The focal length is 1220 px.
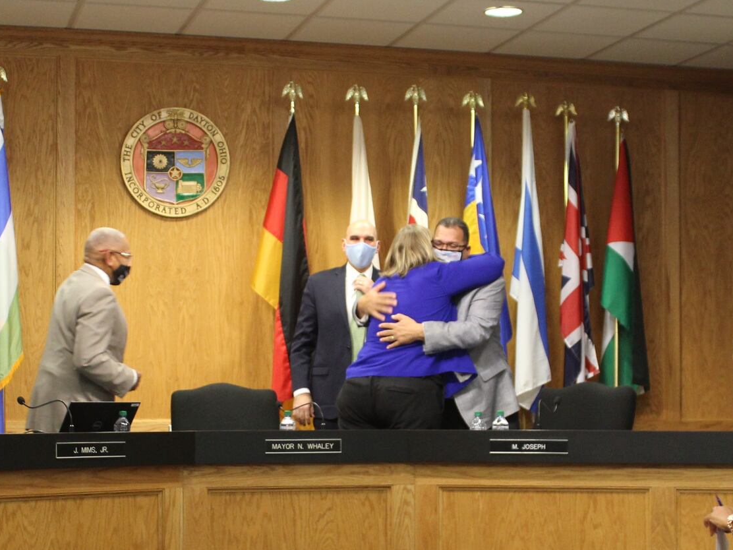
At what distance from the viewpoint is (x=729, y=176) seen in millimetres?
7730

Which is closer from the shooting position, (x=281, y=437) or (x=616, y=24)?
(x=281, y=437)

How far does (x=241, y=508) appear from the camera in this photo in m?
3.83

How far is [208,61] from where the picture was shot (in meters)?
6.88

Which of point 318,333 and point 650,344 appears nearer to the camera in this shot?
point 318,333

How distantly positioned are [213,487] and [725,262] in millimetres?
4811

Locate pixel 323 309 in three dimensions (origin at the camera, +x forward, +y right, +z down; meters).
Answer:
(5.76, -0.20, 0.16)

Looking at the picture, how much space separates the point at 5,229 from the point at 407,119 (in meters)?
2.39

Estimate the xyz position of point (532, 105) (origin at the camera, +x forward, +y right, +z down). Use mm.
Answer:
(7186, 976, -999)

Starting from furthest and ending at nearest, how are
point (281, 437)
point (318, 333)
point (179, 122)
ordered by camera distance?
point (179, 122) → point (318, 333) → point (281, 437)

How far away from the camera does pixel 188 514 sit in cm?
378

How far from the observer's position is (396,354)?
4468 millimetres

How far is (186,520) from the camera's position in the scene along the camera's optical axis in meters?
3.77

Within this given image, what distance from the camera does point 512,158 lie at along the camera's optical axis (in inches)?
291

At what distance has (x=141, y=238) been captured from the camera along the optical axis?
676cm

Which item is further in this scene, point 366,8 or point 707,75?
point 707,75

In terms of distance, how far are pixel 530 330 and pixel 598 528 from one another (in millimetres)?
3206

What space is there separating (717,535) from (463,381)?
1.67 m

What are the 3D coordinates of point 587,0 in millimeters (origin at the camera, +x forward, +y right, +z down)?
(6166, 1117, -1387)

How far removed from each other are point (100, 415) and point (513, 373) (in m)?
3.73

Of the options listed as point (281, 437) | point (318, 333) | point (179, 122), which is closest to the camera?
point (281, 437)

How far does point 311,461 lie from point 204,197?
322 centimetres

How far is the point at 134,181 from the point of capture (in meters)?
6.73
